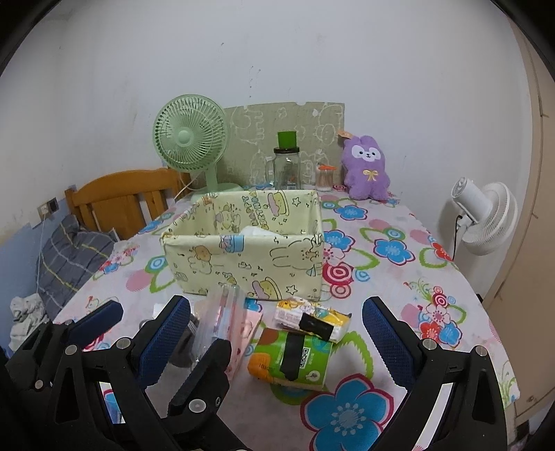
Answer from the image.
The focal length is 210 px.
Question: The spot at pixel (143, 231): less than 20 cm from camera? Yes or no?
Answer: no

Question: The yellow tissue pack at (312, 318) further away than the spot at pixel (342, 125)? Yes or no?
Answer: no

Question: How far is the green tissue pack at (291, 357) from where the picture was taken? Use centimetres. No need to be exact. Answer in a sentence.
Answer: The distance from the camera to the green tissue pack at (291, 357) is 18 cm.

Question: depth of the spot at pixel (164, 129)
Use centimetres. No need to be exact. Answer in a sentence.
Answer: Relative to the camera, the spot at pixel (164, 129) sits at a depth of 45 cm.

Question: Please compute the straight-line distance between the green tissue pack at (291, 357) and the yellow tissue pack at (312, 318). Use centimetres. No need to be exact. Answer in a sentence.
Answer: The green tissue pack at (291, 357) and the yellow tissue pack at (312, 318) sit about 4 cm from each other.

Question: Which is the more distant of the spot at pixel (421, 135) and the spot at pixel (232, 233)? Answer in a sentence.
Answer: Of the spot at pixel (421, 135) and the spot at pixel (232, 233), the more remote from the camera is the spot at pixel (421, 135).

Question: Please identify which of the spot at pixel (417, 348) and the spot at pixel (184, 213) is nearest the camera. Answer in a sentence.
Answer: Of the spot at pixel (417, 348) and the spot at pixel (184, 213), the shallower in depth is the spot at pixel (417, 348).

